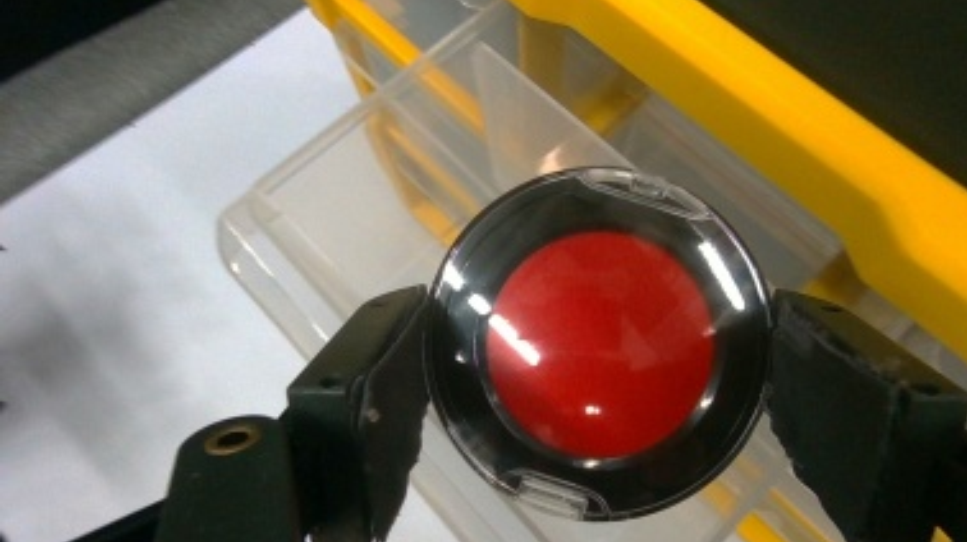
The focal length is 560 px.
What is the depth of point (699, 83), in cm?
11.3
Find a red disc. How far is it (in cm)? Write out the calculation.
Pixel: (599, 354)
Opposite edges: (487, 345), (712, 345)
Apparent span = 712 − 487 = 225 px
Actual span ≈ 3.4 cm
Depth = focal length × actual span / apparent span = 560 × 3.4 / 225 = 8.5 cm
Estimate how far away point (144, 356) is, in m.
0.408
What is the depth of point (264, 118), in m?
0.475
